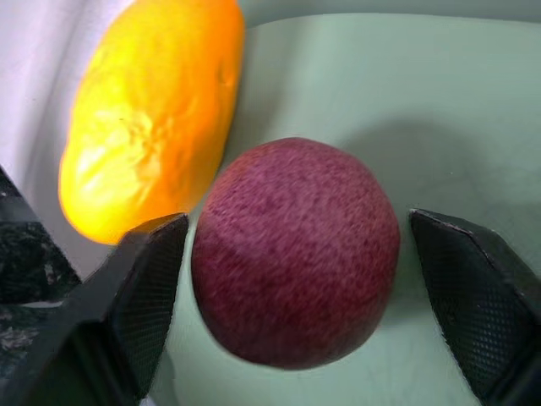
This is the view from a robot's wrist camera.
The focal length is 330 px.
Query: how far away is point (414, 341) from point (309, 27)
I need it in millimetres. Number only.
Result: 118
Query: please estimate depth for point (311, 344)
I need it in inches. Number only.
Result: 2.9
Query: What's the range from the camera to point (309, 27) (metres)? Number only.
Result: 0.132
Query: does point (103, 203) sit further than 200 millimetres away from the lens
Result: no
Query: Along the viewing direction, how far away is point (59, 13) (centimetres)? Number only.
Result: 28.6
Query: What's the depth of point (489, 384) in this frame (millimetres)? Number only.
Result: 66
